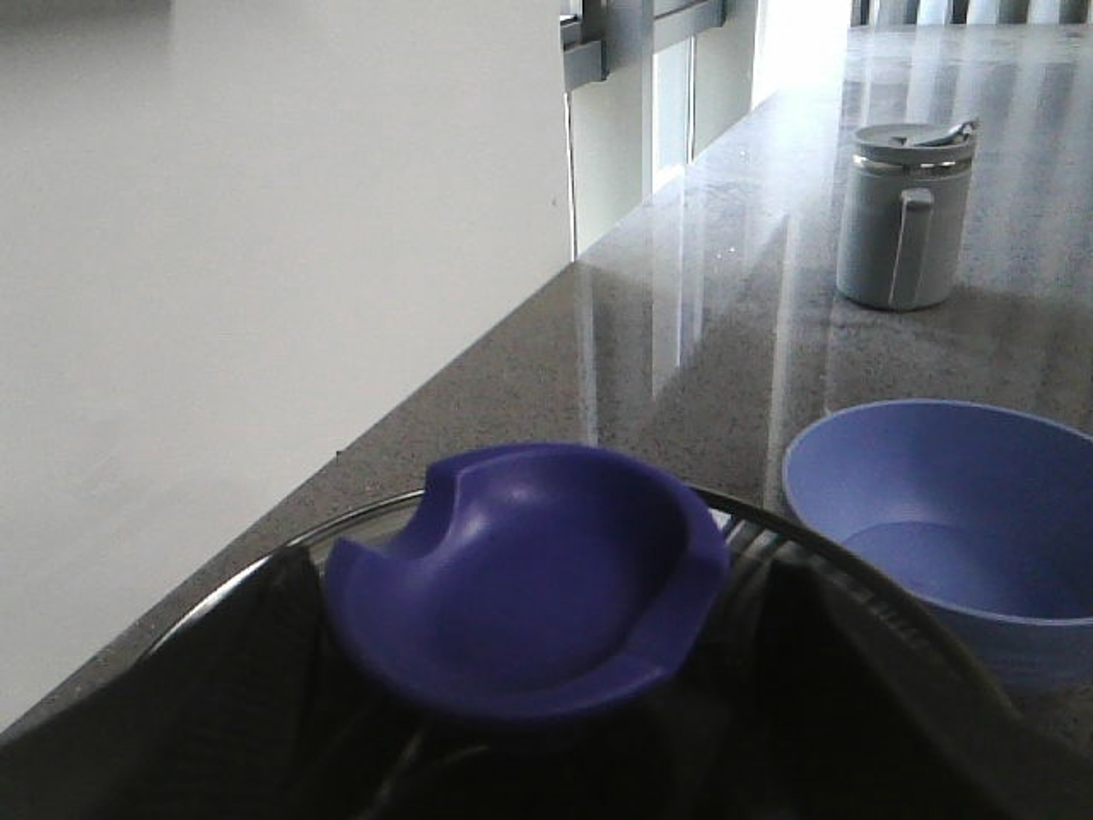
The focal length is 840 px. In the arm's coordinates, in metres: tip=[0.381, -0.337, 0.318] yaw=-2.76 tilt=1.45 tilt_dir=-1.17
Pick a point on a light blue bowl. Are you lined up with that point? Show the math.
Light blue bowl: pixel (965, 499)
Going straight down, the gripper lands at: (549, 652)
Gap right in the picture ≈ 0.187 m
Gap up in the picture ≈ 0.242 m
Picture right, in the arm's axes = (cos(yaw), sin(yaw)) = (cos(-2.76), sin(-2.76)) = (-0.928, -0.372)
Picture up, in the arm's axes = (-sin(yaw), cos(yaw)) = (0.372, -0.928)
Move = gap right · picture right + gap up · picture up = 0.187 · (-0.928, -0.372) + 0.242 · (0.372, -0.928) = (-0.084, -0.294) m
Target = tip + move = (0.381, -0.337) + (-0.084, -0.294) = (0.297, -0.631) m
Length of the move = √((-0.084)² + (-0.294)²) = 0.306 m
Lined up (within 0.02 m)? 0.306 ≥ 0.02, so no
